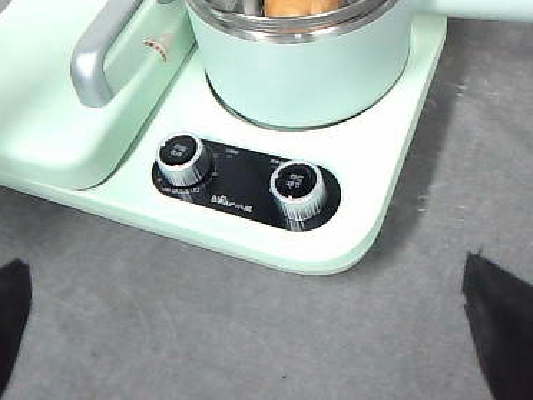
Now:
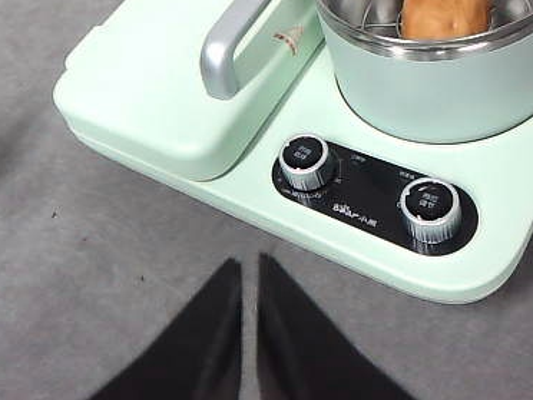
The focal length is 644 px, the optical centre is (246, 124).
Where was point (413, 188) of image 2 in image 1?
[281, 171]
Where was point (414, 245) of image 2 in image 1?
[287, 224]
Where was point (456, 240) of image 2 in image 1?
[323, 214]
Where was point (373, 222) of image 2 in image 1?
[249, 208]
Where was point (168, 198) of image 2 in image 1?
[53, 214]
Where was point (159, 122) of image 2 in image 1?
[35, 136]
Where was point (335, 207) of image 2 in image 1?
[213, 198]
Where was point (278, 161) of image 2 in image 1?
[156, 162]
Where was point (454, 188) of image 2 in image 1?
[317, 167]
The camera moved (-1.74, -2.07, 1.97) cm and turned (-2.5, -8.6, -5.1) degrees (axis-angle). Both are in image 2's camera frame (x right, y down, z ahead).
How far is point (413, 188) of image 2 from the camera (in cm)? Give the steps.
Match in image 1: (281, 171)
Lens distortion: small
Corrected for the turn = (281, 171) rotated by (2.5, 8.6, 5.1) degrees = (376, 151)
Disparity in x = 376 - 413 = -37 px
Pixels from centre = 376 - 246 = 130 px
Depth = (focal length · move right - pixels from centre · move ahead) / disparity = (644 · (-1.74) - 130 · 1.97) / (-37) = (-1120.56 - 256.1) / (-37) = -1376.66 / (-37) = 37.2 cm
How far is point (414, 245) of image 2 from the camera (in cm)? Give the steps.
Match in image 1: (287, 224)
Lens distortion: small
Corrected for the turn = (287, 224) rotated by (2.5, 8.6, 5.1) degrees = (377, 205)
Disparity in y = 205 - 245 = -40 px
Pixels from centre = 205 - 124 = 81 px
Depth = (focal length · move down - pixels from centre · move ahead) / disparity = (644 · (-2.07) - 81 · 1.97) / (-40) = (-1333.08 - 159.57) / (-40) = -1492.65 / (-40) = 37.3 cm
